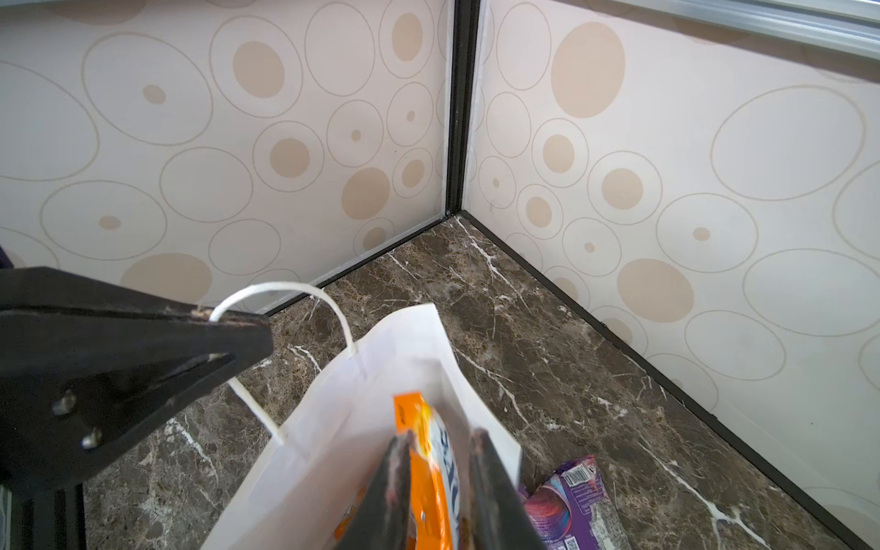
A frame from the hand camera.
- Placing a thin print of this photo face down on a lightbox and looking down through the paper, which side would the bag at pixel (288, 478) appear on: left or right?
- right
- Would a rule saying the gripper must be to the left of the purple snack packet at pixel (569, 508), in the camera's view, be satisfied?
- yes
